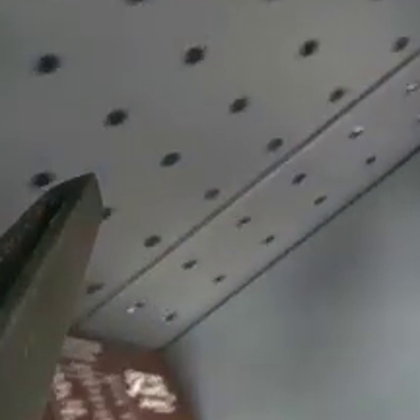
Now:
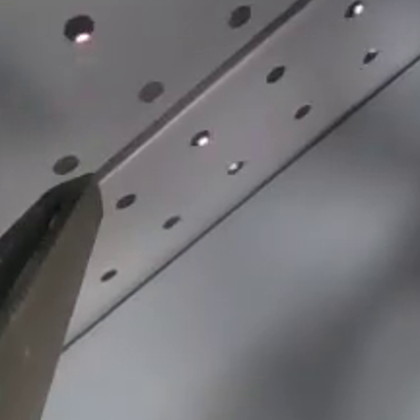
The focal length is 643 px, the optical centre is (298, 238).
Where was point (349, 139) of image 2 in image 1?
out of view
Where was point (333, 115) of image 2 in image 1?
out of view
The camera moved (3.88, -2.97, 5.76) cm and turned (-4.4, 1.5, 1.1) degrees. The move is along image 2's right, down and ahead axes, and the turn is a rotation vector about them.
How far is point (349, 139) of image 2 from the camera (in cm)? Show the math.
In image 1: out of view, so can't triangulate
Depth by eye ≈ 19.4 cm
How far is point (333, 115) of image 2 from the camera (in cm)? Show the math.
In image 1: out of view, so can't triangulate
Depth by eye ≈ 18.9 cm
